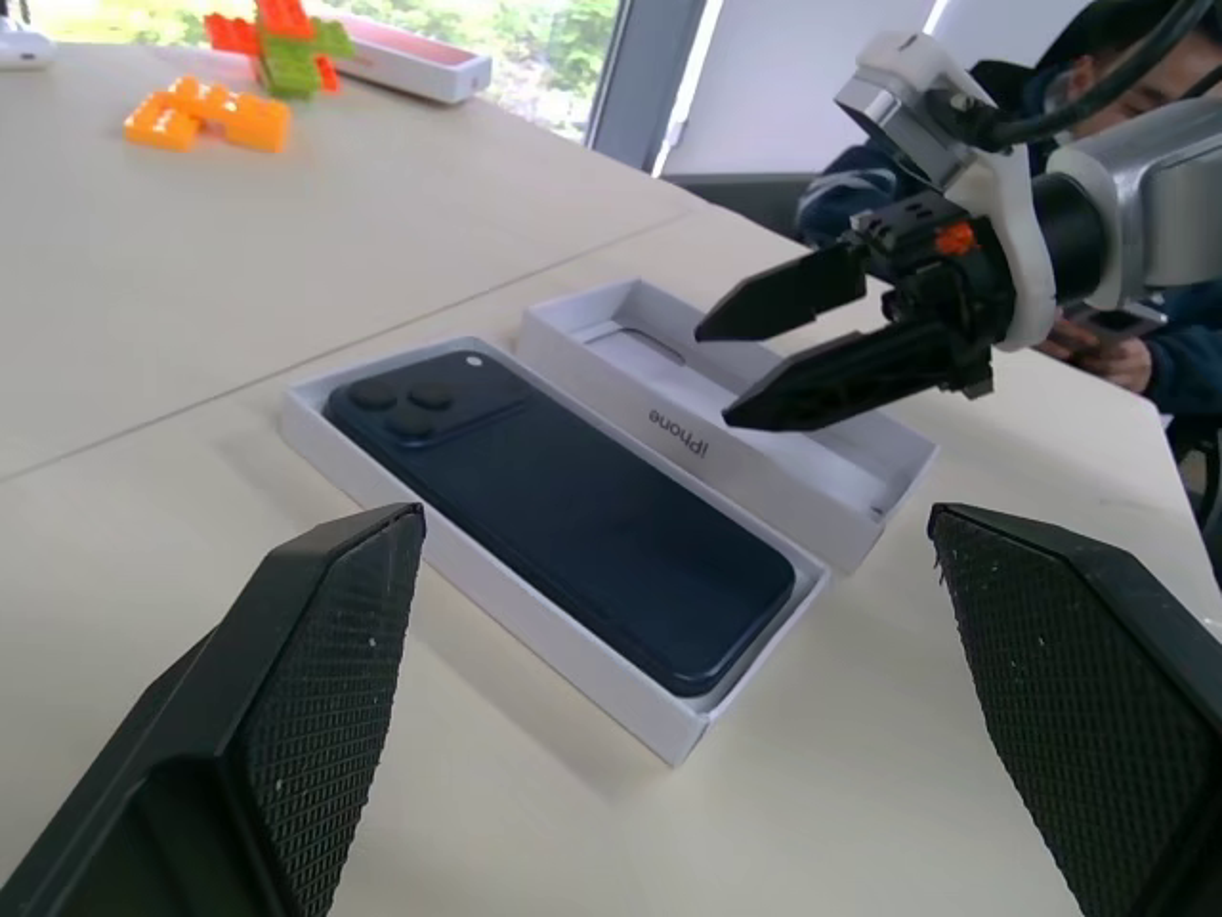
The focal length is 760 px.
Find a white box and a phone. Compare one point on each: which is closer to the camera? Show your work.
White box: pixel (631, 335), depth ≈ 40.5 cm
Phone: pixel (655, 572), depth ≈ 23.7 cm
Comparison: 23.7 < 40.5
Answer: phone
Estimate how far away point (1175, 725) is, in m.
0.061
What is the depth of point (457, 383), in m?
0.288
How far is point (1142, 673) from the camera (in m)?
0.064
